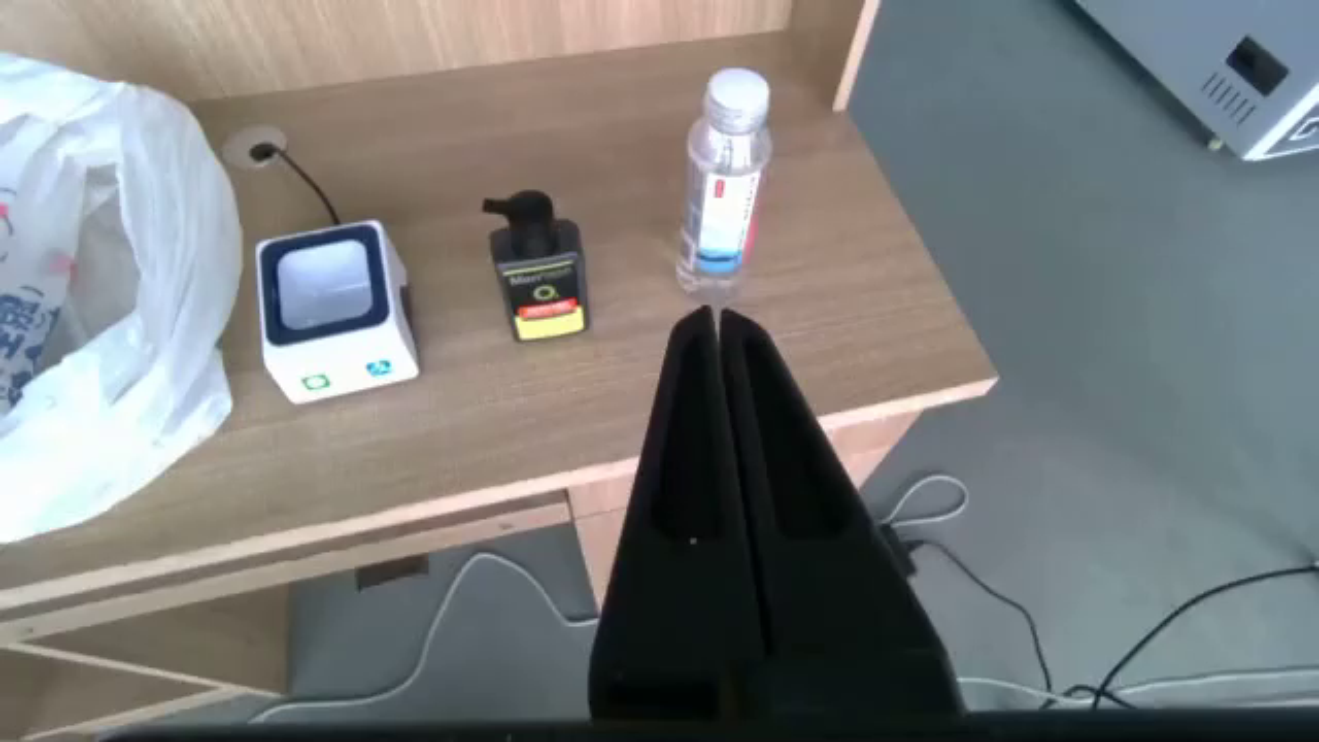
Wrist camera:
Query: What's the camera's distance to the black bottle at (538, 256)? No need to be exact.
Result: 47 cm or so.
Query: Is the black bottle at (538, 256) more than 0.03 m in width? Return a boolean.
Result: true
